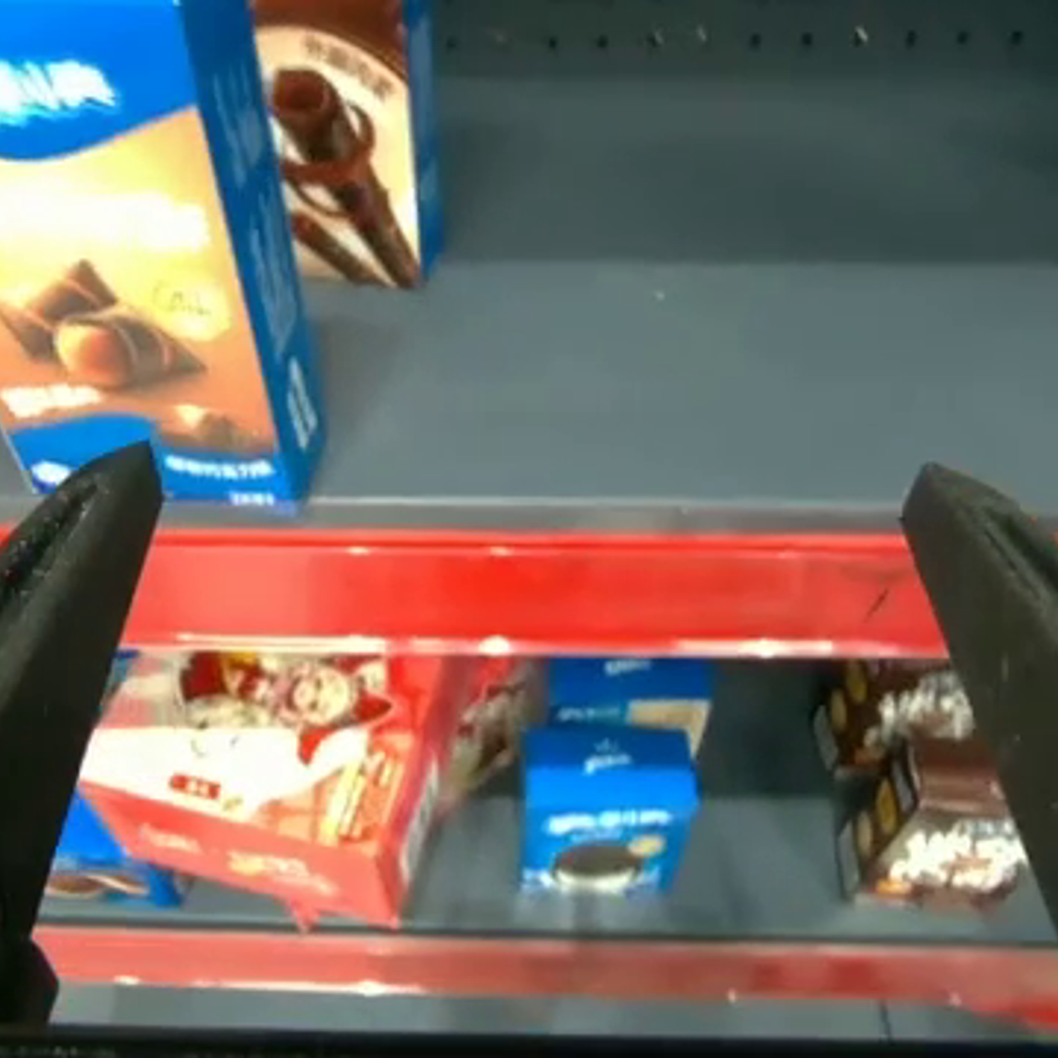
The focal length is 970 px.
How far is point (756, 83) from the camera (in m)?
0.465
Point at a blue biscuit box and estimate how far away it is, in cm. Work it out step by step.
Pixel: (609, 806)
Endpoints: (524, 809), (695, 809)
Apparent span = 695 − 524 = 171 px
Physical span ≈ 9.7 cm
Depth = focal length × physical span ÷ apparent span = 970 × 9.7 ÷ 171 = 55.0 cm
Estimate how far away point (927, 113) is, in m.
0.451
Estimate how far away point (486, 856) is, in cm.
64.5
